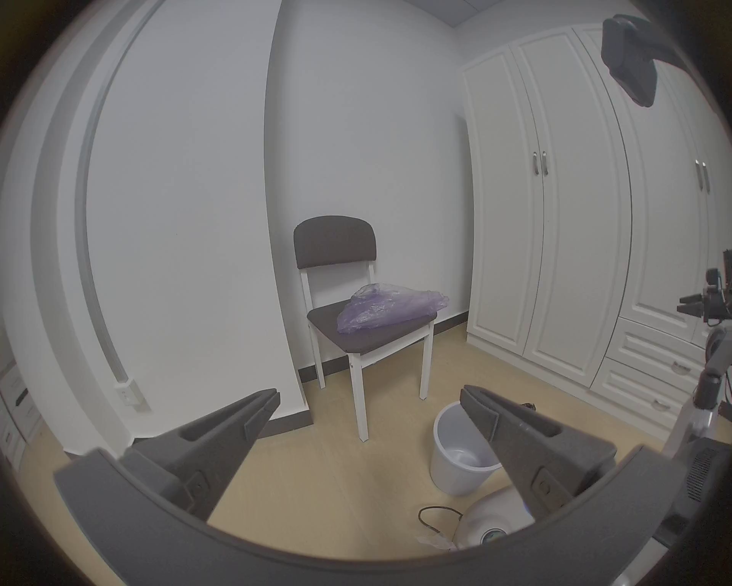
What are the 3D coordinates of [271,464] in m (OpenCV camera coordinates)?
(-0.331, 0.600, 0.520)

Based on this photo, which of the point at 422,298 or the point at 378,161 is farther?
the point at 378,161

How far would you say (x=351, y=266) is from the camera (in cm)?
95.6

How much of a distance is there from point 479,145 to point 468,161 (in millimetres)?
403

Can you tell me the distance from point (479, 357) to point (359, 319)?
921 mm

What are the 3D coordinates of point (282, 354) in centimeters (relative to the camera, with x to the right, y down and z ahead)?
(-27.3, 19.7, 60.7)

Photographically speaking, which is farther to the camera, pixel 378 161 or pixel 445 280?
pixel 445 280

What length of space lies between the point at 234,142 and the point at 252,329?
0.55 meters

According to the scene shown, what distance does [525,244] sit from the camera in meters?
0.77

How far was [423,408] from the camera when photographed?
2.507 ft

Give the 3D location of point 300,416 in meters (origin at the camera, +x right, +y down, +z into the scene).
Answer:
(-0.254, 0.476, 0.677)

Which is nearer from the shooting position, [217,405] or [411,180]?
[217,405]

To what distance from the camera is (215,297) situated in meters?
0.48

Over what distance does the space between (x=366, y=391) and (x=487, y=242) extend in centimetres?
101.4

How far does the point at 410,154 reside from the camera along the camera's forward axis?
953 mm

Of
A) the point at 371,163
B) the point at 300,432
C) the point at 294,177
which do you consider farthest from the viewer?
the point at 371,163

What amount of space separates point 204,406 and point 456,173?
1804mm

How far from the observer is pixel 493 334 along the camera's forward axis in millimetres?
1027

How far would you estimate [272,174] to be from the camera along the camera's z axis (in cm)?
69.0

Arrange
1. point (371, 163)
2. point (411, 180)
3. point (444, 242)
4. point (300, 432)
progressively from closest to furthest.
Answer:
point (300, 432), point (371, 163), point (411, 180), point (444, 242)

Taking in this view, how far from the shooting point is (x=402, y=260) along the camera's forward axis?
1.09 meters

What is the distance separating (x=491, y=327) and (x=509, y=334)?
0.12 m

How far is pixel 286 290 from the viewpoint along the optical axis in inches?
33.07
